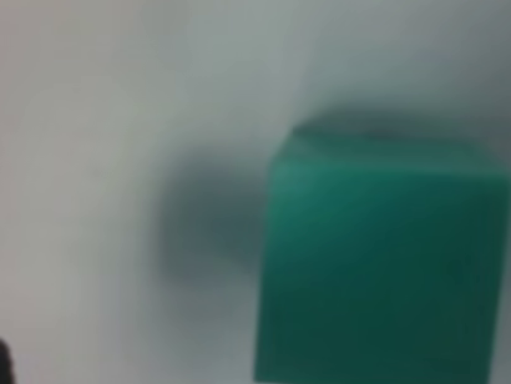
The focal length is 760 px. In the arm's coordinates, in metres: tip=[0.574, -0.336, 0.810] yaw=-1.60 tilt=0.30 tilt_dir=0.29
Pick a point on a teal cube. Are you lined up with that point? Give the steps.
Teal cube: at (380, 268)
Where the gripper would land: (312, 354)
Offset right in the image: about 0.011 m
Offset up in the image: about 0.014 m
Image right, in the arm's axes = (cos(yaw), sin(yaw)) = (cos(-1.60), sin(-1.60)) = (-0.029, -1.000)
Image up, in the arm's axes = (-sin(yaw), cos(yaw)) = (1.000, -0.029)
Move = offset right * image right + offset up * image up = 0.011 * (-0.029, -1.000) + 0.014 * (1.000, -0.029) = (0.014, -0.011) m
Goal = tip + move = (0.574, -0.336) + (0.014, -0.011) = (0.588, -0.347) m
Length of the move = sqrt(0.014^2 + (-0.011)^2) = 0.018 m
Lined up (within 0.02 m)? 0.018 < 0.02, so yes
